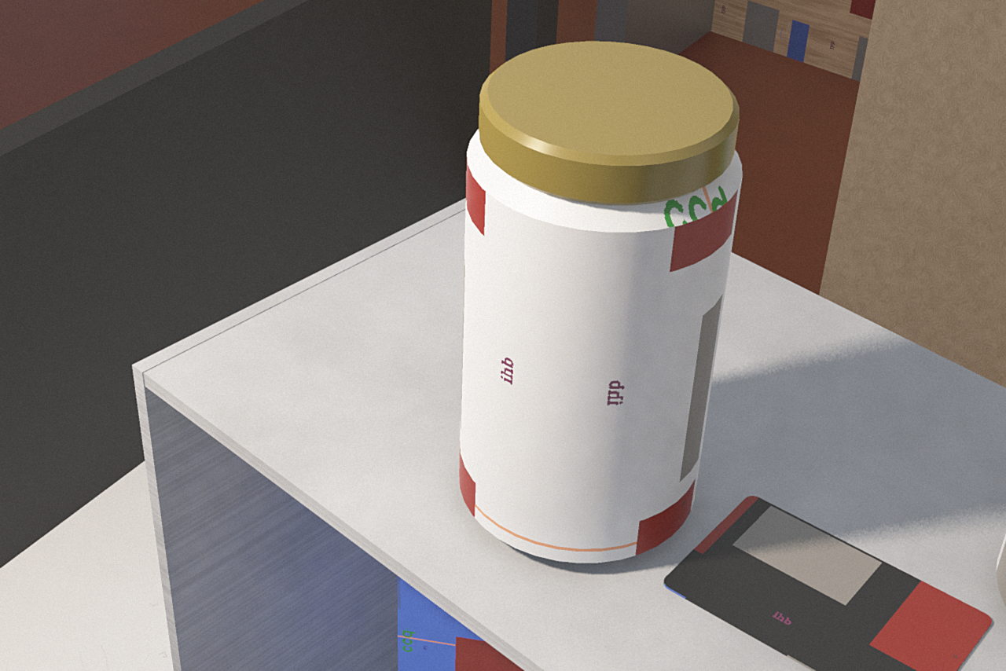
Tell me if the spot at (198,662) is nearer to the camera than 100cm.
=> Yep.
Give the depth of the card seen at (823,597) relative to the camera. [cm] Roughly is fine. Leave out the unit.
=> 46
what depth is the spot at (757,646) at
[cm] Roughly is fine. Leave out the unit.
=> 45
